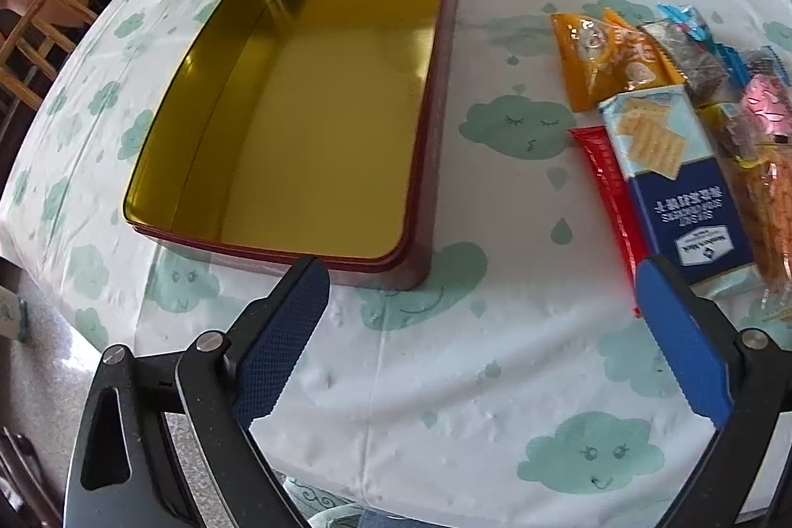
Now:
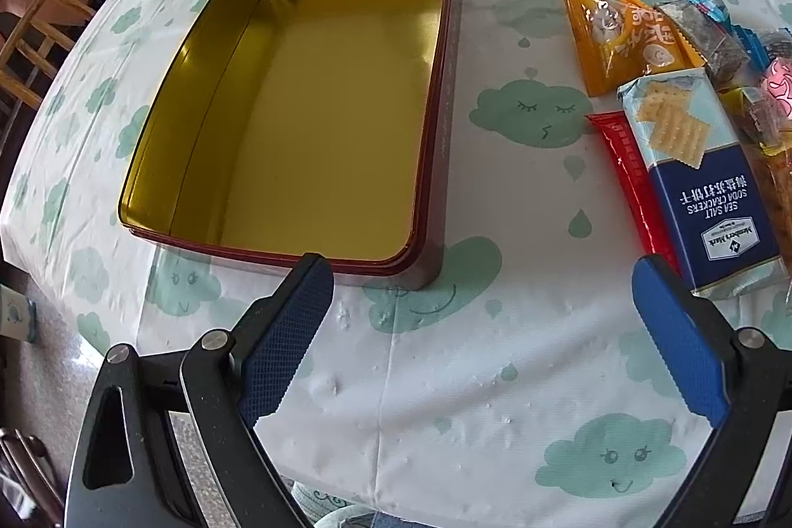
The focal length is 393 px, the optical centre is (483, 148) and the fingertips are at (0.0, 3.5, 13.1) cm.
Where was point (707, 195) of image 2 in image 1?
[682, 205]
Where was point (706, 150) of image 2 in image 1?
[682, 162]
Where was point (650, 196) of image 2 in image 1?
[627, 206]
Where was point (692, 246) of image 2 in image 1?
[667, 252]
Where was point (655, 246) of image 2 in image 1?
[633, 252]
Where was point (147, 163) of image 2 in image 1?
[152, 164]
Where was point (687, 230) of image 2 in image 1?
[662, 238]
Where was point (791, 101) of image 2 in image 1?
[769, 116]
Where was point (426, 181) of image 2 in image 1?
[416, 188]
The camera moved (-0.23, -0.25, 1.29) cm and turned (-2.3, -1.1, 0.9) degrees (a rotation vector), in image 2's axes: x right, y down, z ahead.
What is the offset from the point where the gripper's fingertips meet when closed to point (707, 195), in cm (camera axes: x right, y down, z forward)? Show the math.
Match in image 1: (682, 205)
Lens distortion: too large to triangulate
Depth ≈ 15.5 cm
Right of the camera ≈ 10.1 cm
Down from the camera ≈ 2.1 cm
From the fingertips = (right, down, depth) - fingertips = (10.1, 2.1, 15.5) - (0.0, 3.5, 13.1) = (10.1, -1.4, 2.4) cm
Between the fingers? no
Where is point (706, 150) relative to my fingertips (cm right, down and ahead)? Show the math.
Match in image 1: (682, 162)
Lens distortion: too large to triangulate
Depth ≈ 16.5 cm
Right of the camera ≈ 10.6 cm
Down from the camera ≈ 0.1 cm
From the fingertips = (right, down, depth) - fingertips = (10.6, 0.1, 16.5) - (0.0, 3.5, 13.1) = (10.6, -3.4, 3.4) cm
Between the fingers? no
